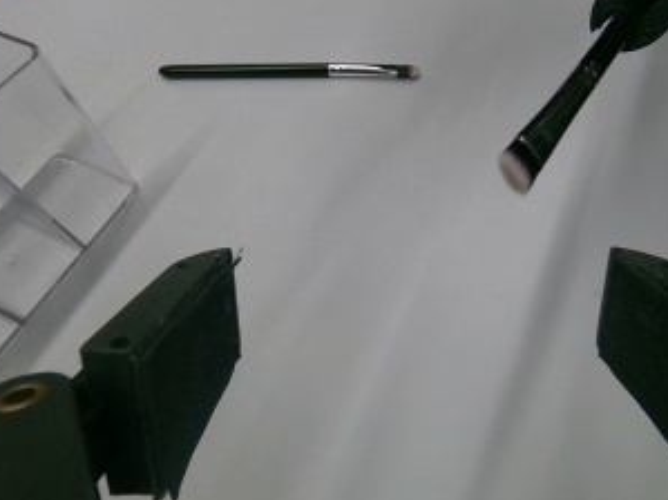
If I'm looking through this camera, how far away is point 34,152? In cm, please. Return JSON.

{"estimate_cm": 19.9}

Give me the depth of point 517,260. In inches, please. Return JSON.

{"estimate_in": 8.7}

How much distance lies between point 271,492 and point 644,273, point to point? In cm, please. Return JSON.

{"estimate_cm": 15.8}

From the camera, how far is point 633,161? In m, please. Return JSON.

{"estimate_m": 0.240}

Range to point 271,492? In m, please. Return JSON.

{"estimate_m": 0.186}

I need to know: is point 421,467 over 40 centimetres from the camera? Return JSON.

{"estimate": false}

